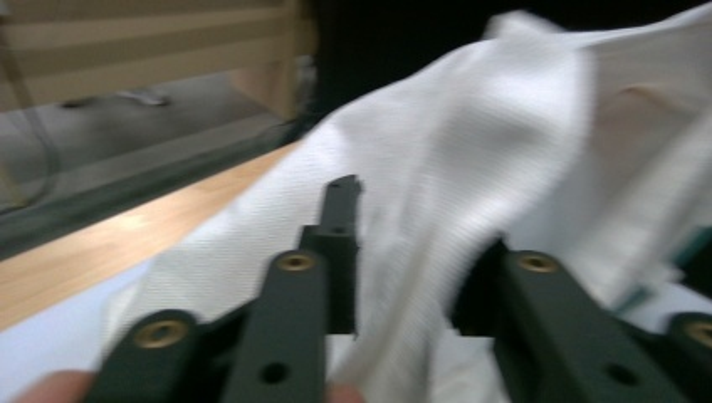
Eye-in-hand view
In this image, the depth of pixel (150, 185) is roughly 1.46 m.
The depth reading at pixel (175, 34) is 1.34 m.
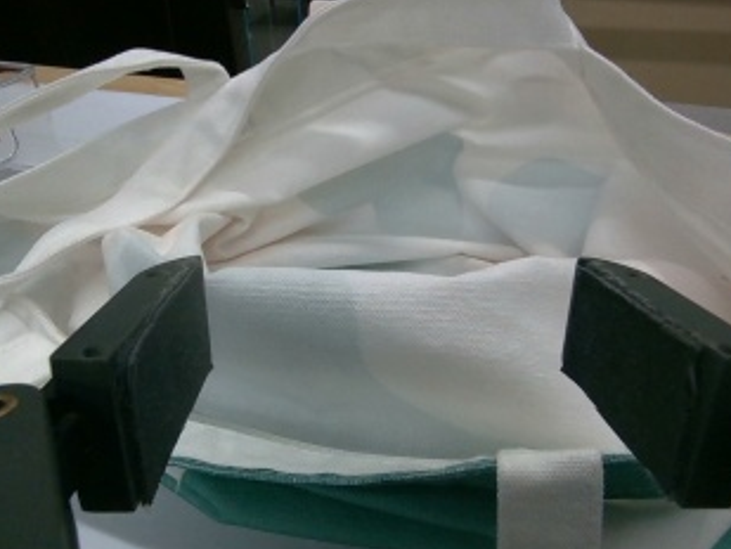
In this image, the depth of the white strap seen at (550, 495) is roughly 0.12 m.
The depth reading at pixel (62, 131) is 0.44 m.
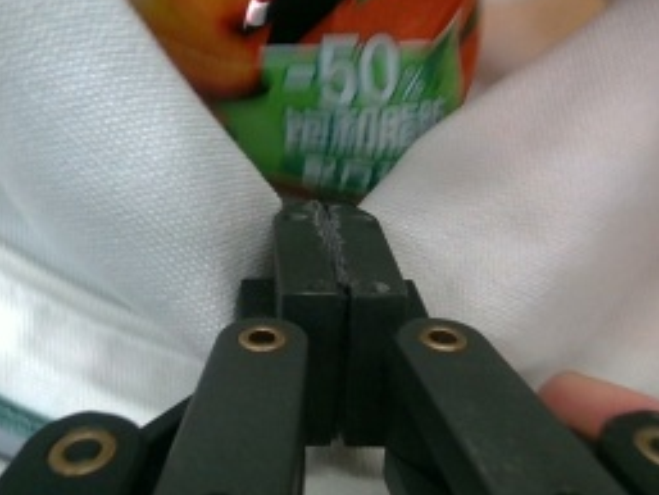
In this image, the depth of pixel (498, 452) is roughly 0.06 m.
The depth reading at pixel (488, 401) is 0.06 m.
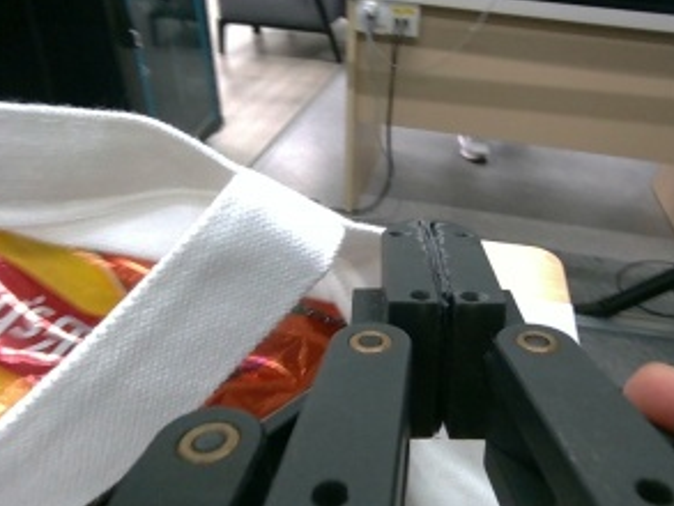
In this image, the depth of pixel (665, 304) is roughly 1.36 m.
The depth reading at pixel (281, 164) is 2.05 m.
